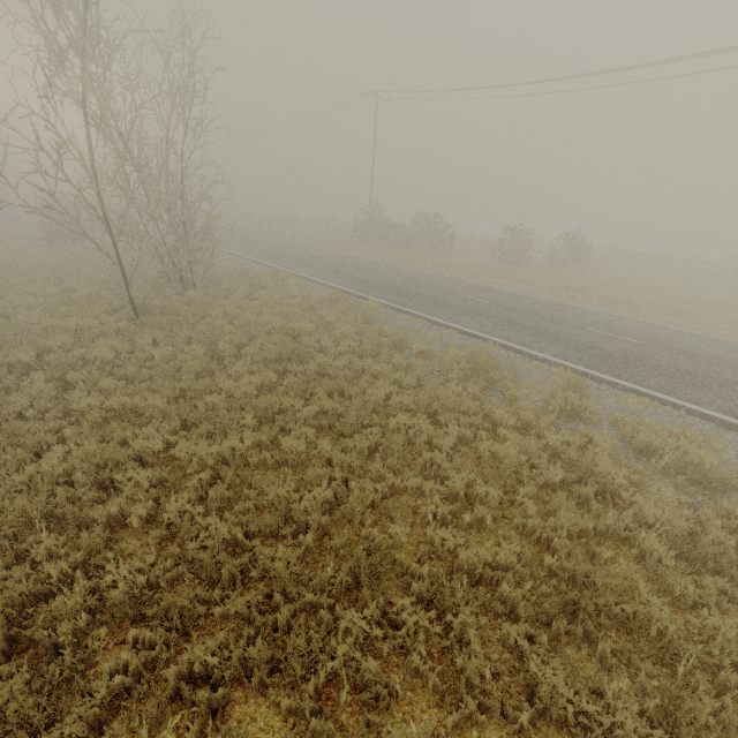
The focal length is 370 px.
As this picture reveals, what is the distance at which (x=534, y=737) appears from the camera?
3529mm

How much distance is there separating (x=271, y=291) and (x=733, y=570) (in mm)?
17877

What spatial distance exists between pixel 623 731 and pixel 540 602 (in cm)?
148

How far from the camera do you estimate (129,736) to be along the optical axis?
3.57 m

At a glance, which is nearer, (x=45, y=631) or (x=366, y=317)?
(x=45, y=631)

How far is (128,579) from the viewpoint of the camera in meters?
4.47

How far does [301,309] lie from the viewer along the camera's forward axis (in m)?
15.2

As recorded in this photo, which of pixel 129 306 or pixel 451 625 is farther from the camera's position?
pixel 129 306

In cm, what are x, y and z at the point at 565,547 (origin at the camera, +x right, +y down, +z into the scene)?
(290, 263, 544)

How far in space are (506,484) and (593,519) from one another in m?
1.37

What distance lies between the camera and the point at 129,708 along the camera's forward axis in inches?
148

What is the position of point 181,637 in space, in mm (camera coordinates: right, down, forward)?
(-2206, 3156, 4344)

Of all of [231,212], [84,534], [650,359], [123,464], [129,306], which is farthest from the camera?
[231,212]

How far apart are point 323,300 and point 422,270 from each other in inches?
381

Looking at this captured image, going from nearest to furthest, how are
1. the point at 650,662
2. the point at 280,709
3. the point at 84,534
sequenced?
the point at 280,709 < the point at 650,662 < the point at 84,534

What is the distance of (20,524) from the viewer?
531 cm

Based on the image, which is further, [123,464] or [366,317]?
[366,317]

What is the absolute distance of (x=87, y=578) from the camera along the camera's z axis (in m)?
4.98

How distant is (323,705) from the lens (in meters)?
3.84

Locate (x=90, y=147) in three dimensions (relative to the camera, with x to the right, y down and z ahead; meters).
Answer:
(-8.47, -6.75, 11.23)

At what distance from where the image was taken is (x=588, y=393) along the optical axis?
31.5 feet

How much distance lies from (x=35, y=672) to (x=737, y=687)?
7.61 meters

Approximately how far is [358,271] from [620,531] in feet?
62.3
